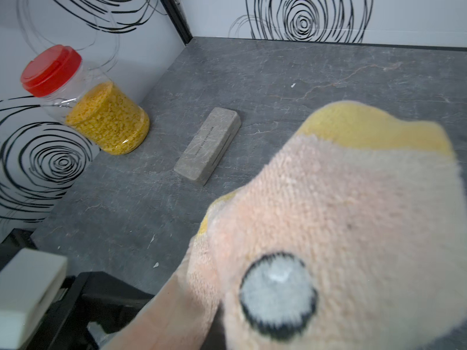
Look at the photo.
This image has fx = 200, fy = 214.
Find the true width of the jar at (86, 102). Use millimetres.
125 millimetres
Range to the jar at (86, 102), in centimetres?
40 centimetres
